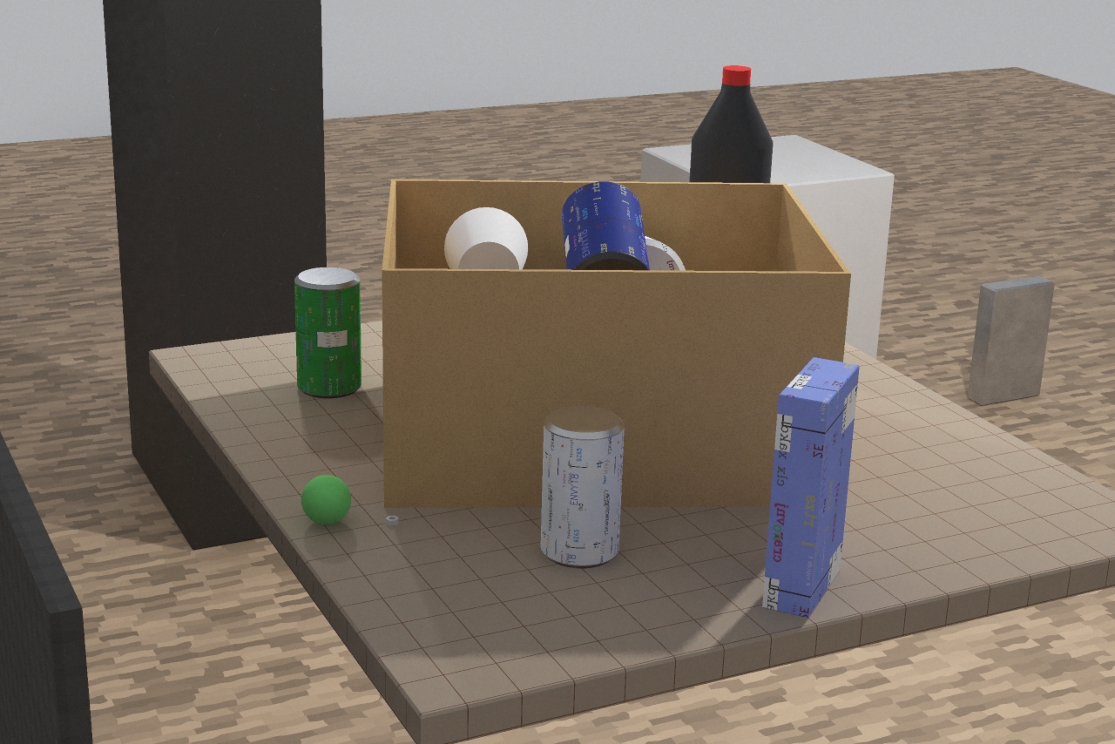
(1) what is distance between the ball at (326, 499) and the can at (582, 486)
(in metres) Reply in plain English.
Solution: The distance of the ball at (326, 499) from the can at (582, 486) is about 0.23 m.
(2) Please compare the box at (809, 485) and the cup at (486, 241) and say which is nearer to the camera. Reply in plain English.
Solution: The nearer to the camera, of the box at (809, 485) and the cup at (486, 241), is the box.
(3) Please compute the straight-line distance between the cup at (486, 241) and the box at (809, 485). (in metres) Reply in plain English.
Solution: The segment joining the cup at (486, 241) and the box at (809, 485) has a length of 0.43 m.
(4) Camera-to-can at (582, 486) range? (in metres) Reply in plain English.
Solution: The range from the camera to the can at (582, 486) is 1.42 m.
(5) what is the distance from camera to the point at (63, 222) minus the distance to the point at (759, 294)
(in metres) Reply in plain English.
Solution: Measured from the camera, the point at (63, 222) sits behind the point at (759, 294) by 3.54 m.
